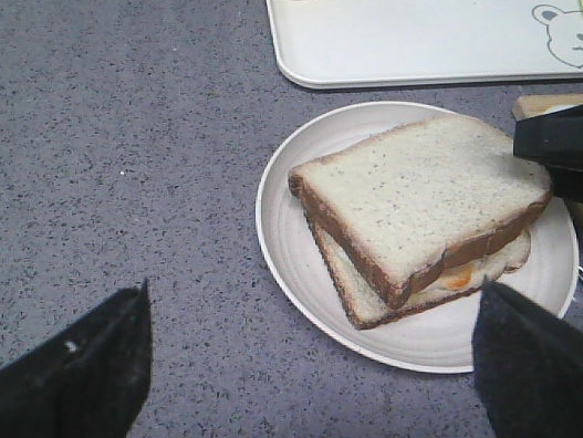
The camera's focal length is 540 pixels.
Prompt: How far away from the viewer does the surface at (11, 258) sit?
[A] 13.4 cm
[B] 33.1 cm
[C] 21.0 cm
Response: [B] 33.1 cm

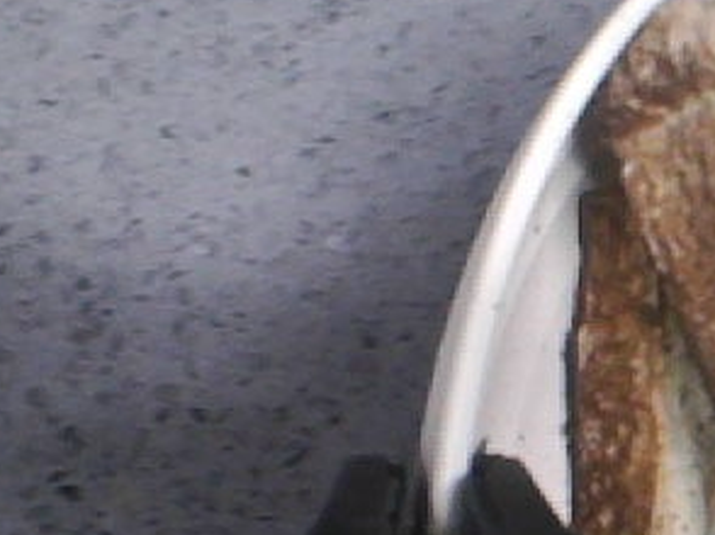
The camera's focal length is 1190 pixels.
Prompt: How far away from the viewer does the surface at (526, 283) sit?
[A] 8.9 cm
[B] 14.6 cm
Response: [B] 14.6 cm

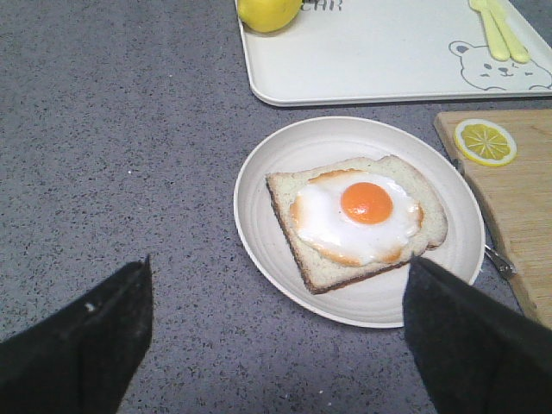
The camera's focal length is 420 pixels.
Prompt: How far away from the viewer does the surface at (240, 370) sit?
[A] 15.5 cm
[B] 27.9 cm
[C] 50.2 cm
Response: [B] 27.9 cm

